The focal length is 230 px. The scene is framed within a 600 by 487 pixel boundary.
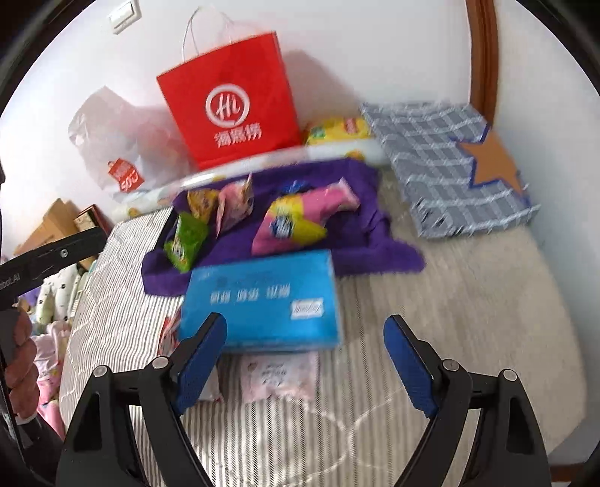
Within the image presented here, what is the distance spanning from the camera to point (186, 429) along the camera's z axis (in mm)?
175

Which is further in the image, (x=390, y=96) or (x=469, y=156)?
(x=390, y=96)

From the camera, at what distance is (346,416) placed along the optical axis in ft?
0.570

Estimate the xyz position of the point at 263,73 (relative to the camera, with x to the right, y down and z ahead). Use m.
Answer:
(-0.067, -0.296, 0.286)

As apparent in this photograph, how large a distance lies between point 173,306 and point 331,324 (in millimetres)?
230

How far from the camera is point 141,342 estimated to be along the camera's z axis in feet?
0.823

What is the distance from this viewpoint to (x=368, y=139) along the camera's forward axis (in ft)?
1.213

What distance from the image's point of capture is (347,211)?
316mm

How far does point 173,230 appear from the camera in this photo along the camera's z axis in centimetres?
34.9

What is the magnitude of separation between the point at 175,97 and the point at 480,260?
0.561 m

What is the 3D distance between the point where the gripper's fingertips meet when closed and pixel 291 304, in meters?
0.064

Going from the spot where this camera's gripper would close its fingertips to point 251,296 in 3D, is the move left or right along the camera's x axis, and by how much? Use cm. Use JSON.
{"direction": "left", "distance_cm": 4.9}

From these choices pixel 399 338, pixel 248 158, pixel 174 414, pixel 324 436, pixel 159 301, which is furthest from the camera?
pixel 248 158

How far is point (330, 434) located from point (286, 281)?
0.153 metres

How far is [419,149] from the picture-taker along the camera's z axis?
0.326m

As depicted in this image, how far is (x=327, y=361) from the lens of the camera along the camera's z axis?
211 mm

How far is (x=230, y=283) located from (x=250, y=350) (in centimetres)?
6.9

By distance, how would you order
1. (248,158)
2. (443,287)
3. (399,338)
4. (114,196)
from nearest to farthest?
(399,338)
(443,287)
(248,158)
(114,196)

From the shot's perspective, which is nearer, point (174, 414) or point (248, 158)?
point (174, 414)

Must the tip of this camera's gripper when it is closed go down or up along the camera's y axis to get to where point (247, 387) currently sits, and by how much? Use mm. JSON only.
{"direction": "down", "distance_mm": 92}

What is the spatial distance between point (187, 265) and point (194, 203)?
10.3cm

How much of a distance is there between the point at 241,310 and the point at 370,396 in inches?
5.71

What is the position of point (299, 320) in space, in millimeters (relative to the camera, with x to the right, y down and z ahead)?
(-4, 53, 183)

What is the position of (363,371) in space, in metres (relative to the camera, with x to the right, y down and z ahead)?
(0.056, 0.113, 0.198)

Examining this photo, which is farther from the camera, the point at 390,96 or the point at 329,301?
the point at 390,96

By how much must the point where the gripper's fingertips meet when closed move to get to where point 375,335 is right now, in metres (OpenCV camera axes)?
(0.071, 0.046, 0.090)

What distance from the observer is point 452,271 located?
24.3 cm
